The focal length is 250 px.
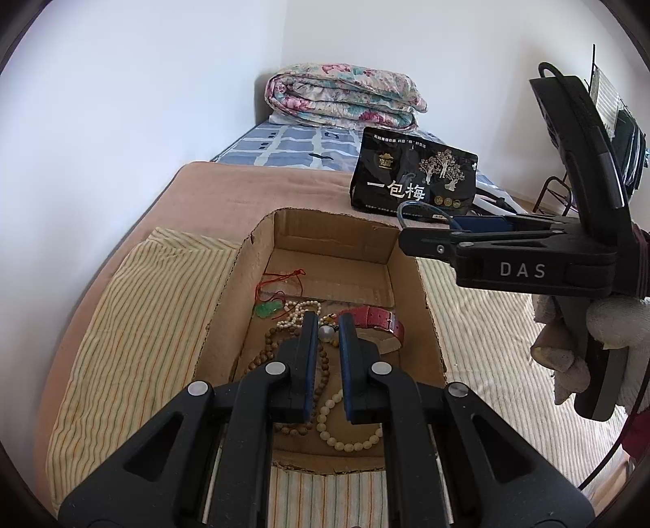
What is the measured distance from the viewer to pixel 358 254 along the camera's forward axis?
328mm

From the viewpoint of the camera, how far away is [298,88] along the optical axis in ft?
2.987

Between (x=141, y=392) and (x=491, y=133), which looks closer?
(x=141, y=392)

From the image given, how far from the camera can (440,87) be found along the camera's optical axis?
4.093 feet

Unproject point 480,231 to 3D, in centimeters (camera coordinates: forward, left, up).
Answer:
(18.1, -13.0, 2.1)

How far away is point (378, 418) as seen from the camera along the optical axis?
63mm

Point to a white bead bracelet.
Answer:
(349, 441)

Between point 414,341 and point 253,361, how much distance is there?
14.8 centimetres

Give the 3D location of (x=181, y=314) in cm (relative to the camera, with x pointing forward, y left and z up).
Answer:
(23.3, 15.5, -6.2)

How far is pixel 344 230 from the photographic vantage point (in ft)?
1.025

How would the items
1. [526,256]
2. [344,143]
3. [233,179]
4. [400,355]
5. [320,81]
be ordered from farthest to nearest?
[320,81], [344,143], [233,179], [400,355], [526,256]

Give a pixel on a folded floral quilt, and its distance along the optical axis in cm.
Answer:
(345, 96), 95.4 cm

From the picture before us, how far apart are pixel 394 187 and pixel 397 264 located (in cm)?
18.1

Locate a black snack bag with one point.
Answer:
(412,181)

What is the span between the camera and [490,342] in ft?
0.817

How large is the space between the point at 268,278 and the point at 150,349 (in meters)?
0.159

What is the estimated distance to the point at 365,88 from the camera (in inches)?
35.75

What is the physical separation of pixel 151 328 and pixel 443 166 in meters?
0.507

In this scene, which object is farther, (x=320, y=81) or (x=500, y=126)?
(x=500, y=126)

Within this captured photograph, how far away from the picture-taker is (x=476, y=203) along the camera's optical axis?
19.53 inches

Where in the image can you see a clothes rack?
(609,134)

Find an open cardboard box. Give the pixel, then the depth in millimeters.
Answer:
[236, 301], 215 millimeters

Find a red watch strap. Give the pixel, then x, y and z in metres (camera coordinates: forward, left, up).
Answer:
(376, 319), at (0.197, -0.041, -0.051)
